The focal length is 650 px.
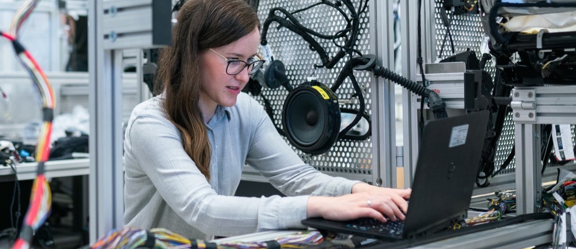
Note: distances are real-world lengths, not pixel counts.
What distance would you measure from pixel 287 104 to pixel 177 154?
1.90ft

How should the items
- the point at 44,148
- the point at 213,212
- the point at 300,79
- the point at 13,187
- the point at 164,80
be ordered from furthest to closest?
the point at 13,187 → the point at 300,79 → the point at 164,80 → the point at 213,212 → the point at 44,148

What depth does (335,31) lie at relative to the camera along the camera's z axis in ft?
5.48

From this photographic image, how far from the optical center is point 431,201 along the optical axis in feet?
3.33

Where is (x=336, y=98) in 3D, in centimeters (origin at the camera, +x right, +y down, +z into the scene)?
(12, -6, 158)

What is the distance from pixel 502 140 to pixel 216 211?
880mm

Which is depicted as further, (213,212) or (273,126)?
(273,126)

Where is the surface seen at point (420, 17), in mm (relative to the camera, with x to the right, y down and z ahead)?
(303, -246, 1480)

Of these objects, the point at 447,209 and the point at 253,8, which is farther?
the point at 253,8

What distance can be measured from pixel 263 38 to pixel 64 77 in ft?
6.33

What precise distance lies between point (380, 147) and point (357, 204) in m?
0.51

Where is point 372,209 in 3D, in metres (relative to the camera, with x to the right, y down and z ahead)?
(0.14, 0.14, 1.07)

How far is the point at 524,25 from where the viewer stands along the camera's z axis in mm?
1258

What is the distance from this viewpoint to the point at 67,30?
4201mm

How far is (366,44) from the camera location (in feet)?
5.23

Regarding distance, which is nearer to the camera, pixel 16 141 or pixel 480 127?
pixel 480 127

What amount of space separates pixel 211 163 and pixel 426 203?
558mm

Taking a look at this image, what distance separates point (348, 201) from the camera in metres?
1.07

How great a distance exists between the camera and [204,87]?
1390 millimetres

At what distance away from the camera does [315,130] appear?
164 cm

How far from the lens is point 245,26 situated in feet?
4.45

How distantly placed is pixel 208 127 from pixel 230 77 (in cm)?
14

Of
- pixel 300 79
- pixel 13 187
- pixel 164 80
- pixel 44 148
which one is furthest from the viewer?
pixel 13 187
